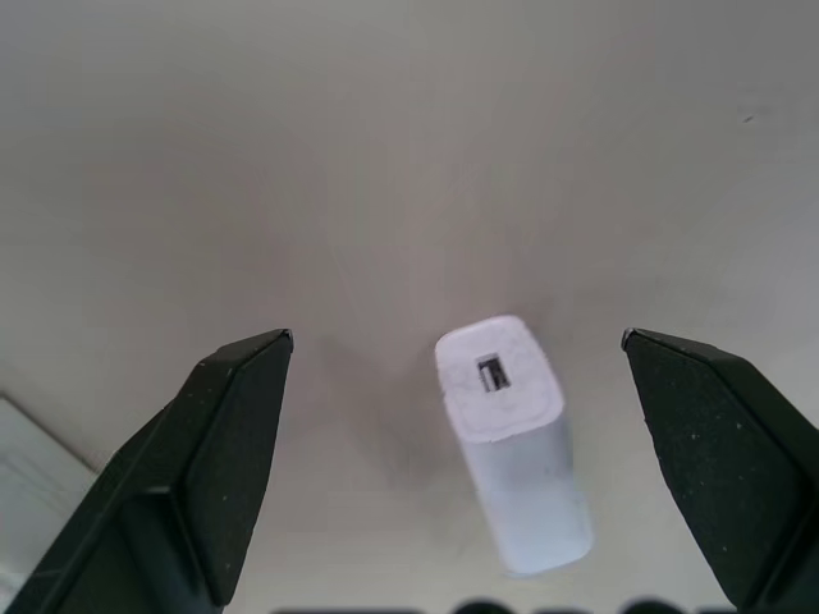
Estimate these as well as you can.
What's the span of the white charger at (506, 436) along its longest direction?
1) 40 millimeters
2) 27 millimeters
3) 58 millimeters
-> 3
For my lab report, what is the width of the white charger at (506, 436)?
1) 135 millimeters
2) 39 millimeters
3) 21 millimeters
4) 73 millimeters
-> 3
